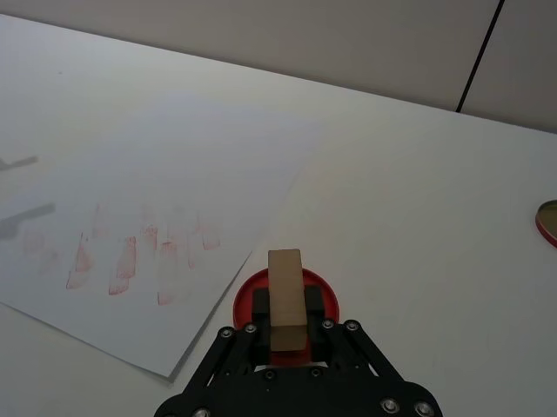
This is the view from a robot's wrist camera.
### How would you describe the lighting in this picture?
The lighting is soft and rather dim, with the corners looking a bit darker.

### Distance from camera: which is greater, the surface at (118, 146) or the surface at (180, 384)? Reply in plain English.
The surface at (118, 146) is the farther one.

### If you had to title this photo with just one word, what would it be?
Stamping

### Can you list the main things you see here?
Black gripper, wooden block, red round object, marked paper, white table

